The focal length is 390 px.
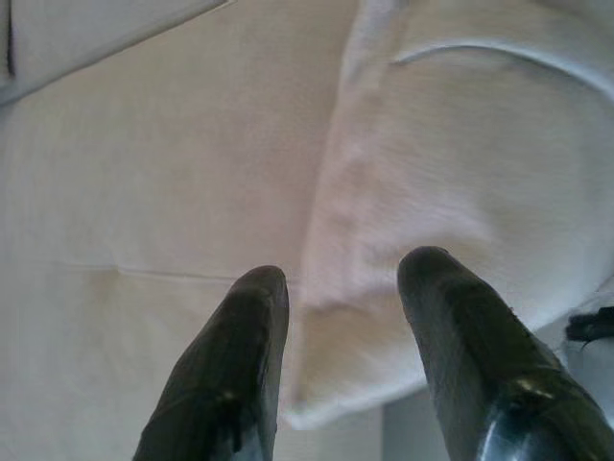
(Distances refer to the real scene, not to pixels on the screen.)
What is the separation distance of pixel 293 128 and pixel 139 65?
23.4 centimetres

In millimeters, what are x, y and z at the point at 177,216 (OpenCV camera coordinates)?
(-122, -16, 365)

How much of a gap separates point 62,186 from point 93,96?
12.8 centimetres

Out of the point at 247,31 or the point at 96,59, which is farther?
the point at 96,59

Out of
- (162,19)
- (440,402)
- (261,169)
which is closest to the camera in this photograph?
(440,402)

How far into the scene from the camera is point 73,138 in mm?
485

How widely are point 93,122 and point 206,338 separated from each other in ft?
1.58

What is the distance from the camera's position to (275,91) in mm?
299

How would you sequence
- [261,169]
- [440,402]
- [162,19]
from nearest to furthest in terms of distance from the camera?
1. [440,402]
2. [261,169]
3. [162,19]

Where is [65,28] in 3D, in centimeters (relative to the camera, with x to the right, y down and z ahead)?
(-33.5, -28.5, 52.6)

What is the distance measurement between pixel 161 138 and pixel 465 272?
1.185 feet

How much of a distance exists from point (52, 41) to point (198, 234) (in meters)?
0.44

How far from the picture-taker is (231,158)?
0.32m

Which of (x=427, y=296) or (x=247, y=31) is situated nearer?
(x=427, y=296)

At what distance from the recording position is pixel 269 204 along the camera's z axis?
29.9 cm

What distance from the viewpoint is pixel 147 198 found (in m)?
0.39

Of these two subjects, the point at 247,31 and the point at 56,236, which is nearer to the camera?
the point at 247,31

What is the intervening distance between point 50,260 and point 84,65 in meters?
0.27

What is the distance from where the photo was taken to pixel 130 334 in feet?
1.35

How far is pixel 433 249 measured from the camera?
0.10m

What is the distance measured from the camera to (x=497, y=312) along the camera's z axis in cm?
6.7

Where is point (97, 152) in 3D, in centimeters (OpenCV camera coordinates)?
(-24.7, -9.5, 44.9)

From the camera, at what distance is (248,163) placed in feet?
1.03
